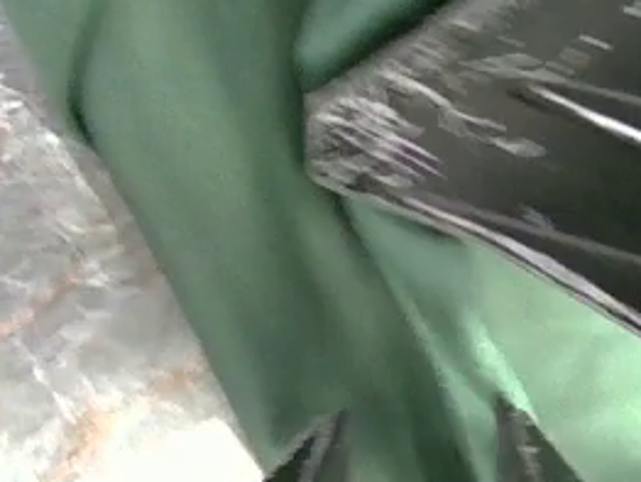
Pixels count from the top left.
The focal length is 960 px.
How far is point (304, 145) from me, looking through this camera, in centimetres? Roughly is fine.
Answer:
15 centimetres
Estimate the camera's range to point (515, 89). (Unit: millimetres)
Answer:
115 millimetres
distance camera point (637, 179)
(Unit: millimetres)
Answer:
111 millimetres
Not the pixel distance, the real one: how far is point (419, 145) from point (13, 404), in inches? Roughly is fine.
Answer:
3 inches
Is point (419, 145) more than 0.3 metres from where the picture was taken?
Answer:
Nope
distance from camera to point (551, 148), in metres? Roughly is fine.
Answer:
0.12 metres
